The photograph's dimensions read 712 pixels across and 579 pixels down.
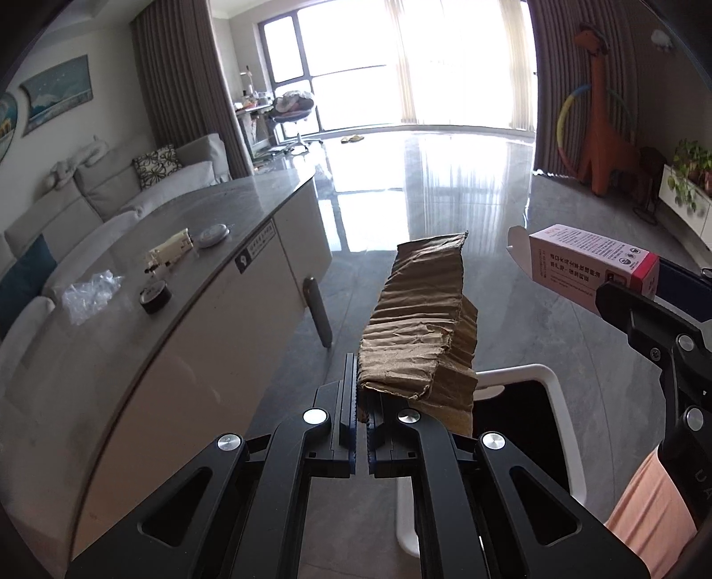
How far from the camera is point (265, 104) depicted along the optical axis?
2642 millimetres

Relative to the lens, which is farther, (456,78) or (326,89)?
(326,89)

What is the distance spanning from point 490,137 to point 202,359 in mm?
3438

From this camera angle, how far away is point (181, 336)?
0.273m

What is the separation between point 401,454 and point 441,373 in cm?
3.4

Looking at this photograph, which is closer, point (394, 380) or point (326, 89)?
point (394, 380)

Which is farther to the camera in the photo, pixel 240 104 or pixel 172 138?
pixel 240 104

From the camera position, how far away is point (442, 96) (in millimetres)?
2676

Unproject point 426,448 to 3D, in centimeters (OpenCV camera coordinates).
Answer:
(1.8, 3.9, 6.2)

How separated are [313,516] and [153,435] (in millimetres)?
361

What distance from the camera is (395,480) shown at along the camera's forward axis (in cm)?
44.5

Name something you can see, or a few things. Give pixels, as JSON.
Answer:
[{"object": "carton", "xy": [592, 262]}]

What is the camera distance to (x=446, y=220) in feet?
3.751

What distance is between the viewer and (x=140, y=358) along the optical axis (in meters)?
0.222

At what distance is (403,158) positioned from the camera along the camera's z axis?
2016 millimetres

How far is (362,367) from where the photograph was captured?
3.85 inches

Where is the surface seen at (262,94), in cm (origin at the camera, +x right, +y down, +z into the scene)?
(-123.2, -268.1, 271.1)

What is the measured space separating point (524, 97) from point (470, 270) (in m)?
3.364
